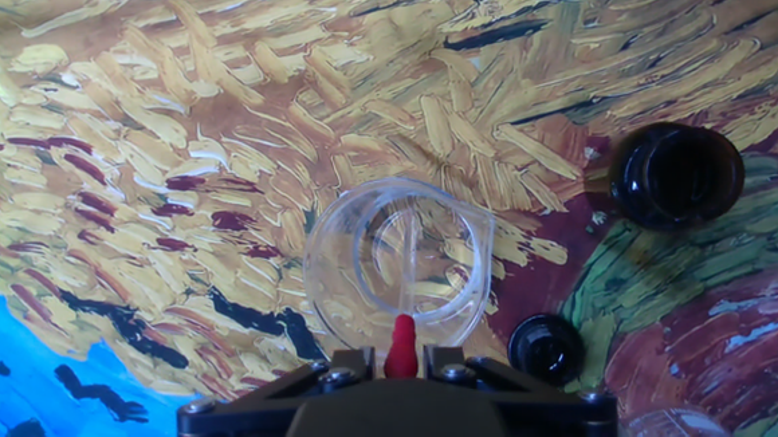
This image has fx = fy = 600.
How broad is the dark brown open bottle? About 60 mm.
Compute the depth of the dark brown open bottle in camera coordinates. About 271 mm.
